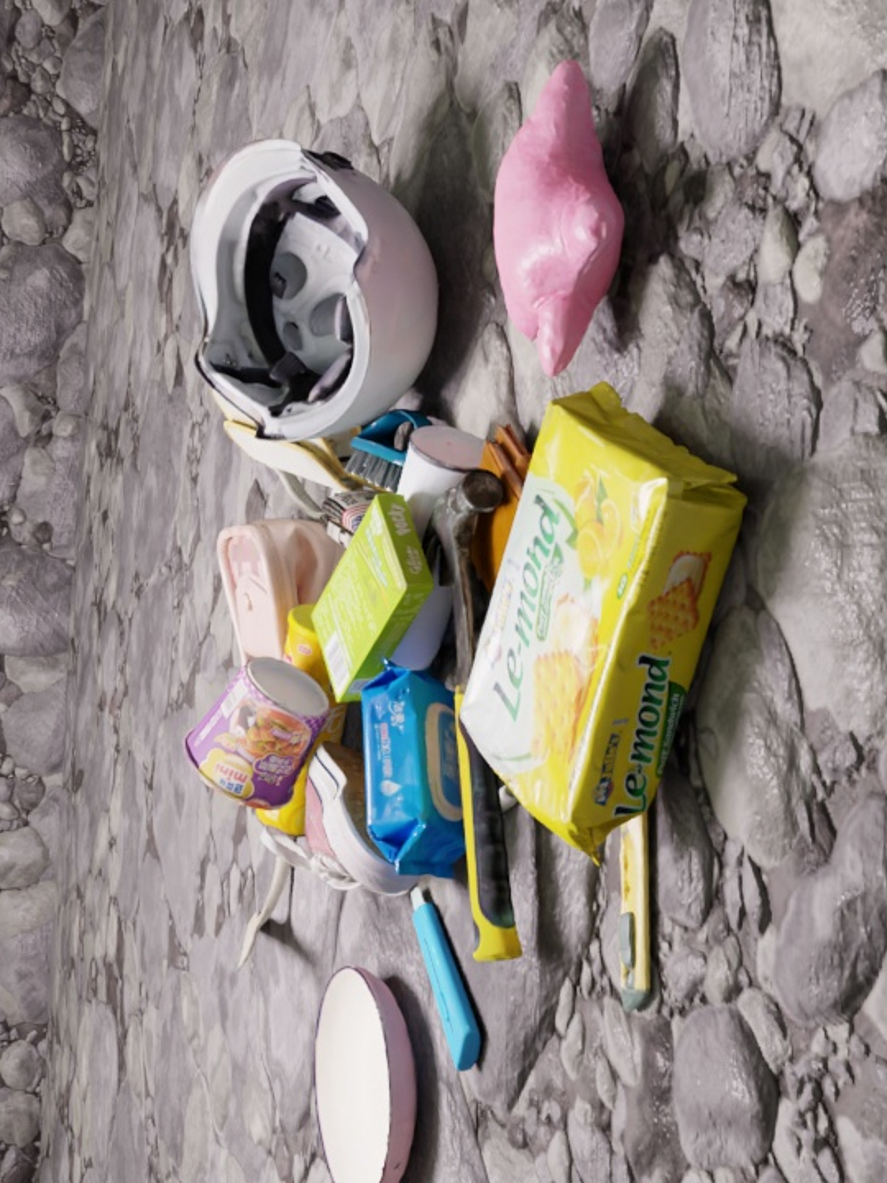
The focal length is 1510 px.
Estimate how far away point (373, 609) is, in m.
1.12
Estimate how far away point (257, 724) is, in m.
1.27
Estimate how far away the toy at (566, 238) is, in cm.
97.0
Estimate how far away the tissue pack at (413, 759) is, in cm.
109.8
